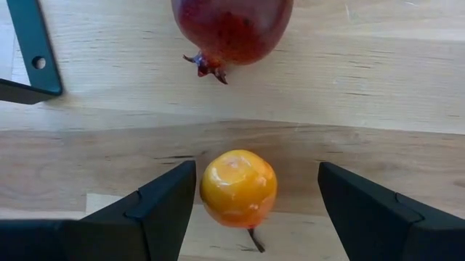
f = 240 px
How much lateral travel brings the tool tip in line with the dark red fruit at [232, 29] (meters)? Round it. left: 0.01 meters
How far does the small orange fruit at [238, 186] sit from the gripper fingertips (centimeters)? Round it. approx. 2 centimeters
